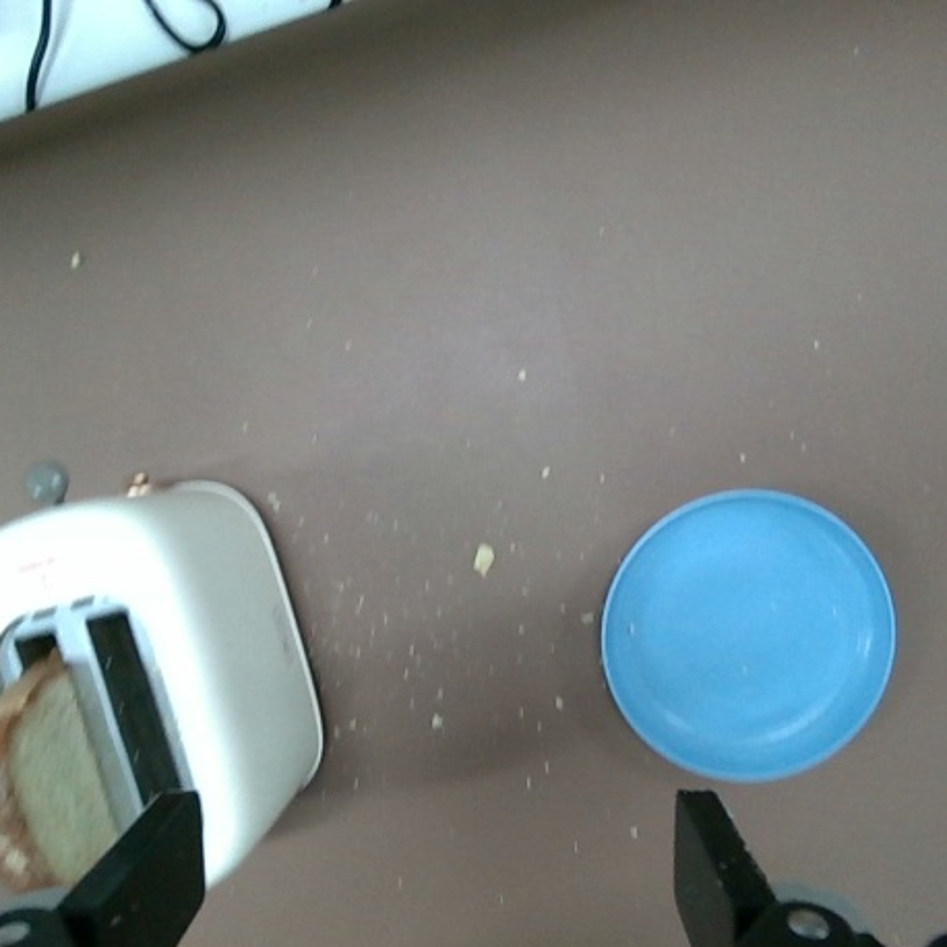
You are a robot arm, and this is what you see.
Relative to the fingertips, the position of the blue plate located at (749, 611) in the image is higher.
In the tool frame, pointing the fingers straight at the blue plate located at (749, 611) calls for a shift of 190 millimetres right and 47 millimetres down.
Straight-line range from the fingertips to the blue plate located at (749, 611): 443 millimetres.
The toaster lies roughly 310 millimetres from the fingertips.
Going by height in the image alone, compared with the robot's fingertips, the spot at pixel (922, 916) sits lower.
